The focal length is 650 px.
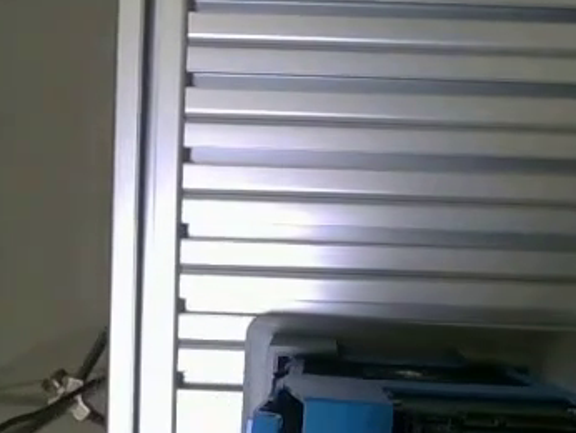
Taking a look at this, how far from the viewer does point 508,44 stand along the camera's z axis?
348mm

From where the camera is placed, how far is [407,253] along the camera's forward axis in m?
0.345

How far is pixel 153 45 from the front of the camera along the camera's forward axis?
366mm

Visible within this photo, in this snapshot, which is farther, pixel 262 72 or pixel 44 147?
pixel 44 147

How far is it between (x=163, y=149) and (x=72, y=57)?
3.152 feet

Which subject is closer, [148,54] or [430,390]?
[430,390]

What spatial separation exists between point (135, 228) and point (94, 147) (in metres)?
0.907

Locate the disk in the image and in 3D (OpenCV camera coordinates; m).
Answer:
(478,432), at (0.057, 0.064, 0.187)

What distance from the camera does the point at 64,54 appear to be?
122.6 centimetres

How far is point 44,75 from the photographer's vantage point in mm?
1225

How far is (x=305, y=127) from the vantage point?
35.2 cm

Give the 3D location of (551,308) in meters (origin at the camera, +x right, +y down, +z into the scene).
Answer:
(0.141, 0.049, 0.338)

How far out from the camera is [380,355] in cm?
33.8

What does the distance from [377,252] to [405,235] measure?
0.69 inches

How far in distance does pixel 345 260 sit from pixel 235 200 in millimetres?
67

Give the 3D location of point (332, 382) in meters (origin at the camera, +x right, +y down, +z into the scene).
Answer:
(0.014, 0.052, 0.202)

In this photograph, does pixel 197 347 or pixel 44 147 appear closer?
pixel 197 347

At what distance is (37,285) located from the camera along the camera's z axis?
1196 mm
